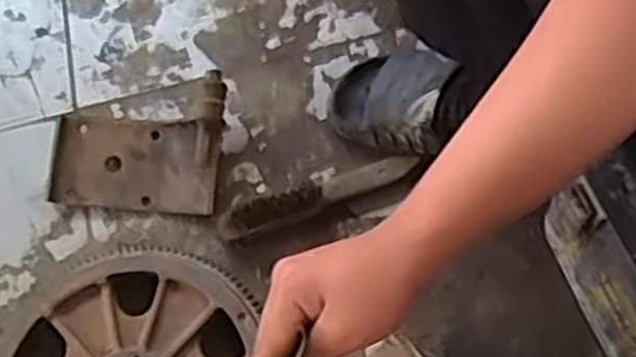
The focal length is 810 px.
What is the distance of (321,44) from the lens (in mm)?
977

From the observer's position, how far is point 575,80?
1.548 feet

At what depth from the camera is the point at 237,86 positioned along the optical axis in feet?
3.208

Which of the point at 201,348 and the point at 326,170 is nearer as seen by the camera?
the point at 201,348

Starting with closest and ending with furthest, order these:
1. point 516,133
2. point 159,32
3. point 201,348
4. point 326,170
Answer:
1. point 516,133
2. point 201,348
3. point 326,170
4. point 159,32

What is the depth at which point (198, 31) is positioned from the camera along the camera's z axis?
3.300 ft

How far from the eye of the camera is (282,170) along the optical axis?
0.924 meters

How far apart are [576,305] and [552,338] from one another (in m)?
0.042

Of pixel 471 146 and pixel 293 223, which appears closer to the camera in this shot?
pixel 471 146

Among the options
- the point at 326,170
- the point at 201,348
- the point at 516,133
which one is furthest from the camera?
the point at 326,170

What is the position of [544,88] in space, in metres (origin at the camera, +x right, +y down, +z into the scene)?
(0.135, -0.053, 0.479)

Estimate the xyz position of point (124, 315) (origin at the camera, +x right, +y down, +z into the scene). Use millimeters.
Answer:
(-201, 143, 855)

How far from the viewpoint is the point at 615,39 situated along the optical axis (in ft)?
1.505

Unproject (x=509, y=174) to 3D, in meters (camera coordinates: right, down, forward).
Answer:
(0.116, -0.003, 0.489)

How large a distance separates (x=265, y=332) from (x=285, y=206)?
400 millimetres

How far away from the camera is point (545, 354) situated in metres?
0.807

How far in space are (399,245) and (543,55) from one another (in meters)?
0.144

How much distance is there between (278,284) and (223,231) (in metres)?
0.398

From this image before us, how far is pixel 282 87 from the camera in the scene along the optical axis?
0.951 m

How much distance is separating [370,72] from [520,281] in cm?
28.2

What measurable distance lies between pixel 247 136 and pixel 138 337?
26.5cm

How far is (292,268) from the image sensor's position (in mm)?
505

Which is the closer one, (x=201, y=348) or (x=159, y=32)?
(x=201, y=348)
